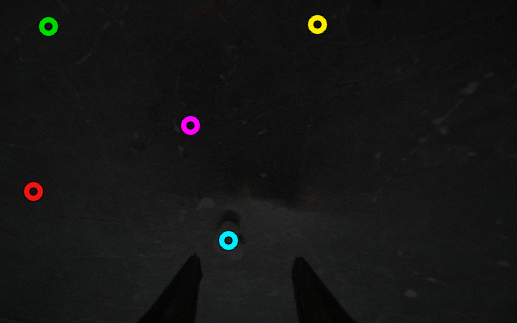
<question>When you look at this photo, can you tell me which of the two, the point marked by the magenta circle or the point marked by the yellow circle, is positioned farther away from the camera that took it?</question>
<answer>Farther: the point marked by the magenta circle</answer>
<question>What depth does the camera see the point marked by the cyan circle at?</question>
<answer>Looks like 12.5 cm.</answer>
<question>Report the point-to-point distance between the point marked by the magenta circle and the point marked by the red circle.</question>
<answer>roughly 14.4 cm</answer>
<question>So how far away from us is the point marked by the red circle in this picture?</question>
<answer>That's 14.3 cm.</answer>
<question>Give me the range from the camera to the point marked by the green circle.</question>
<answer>Approximately 10.2 cm.</answer>
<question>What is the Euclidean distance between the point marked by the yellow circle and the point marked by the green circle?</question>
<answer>About 14.7 cm apart.</answer>
